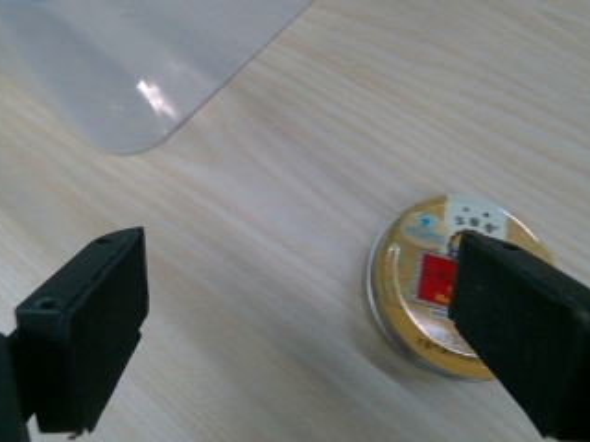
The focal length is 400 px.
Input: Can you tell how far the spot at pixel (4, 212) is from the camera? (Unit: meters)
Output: 0.167 m
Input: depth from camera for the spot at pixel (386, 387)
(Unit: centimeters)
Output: 16.1 cm
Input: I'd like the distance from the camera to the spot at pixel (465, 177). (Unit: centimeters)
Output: 19.7 cm
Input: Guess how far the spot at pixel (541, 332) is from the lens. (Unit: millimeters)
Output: 73 mm
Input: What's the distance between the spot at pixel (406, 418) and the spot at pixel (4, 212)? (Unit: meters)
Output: 0.190 m
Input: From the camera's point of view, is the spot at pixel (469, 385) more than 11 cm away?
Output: yes
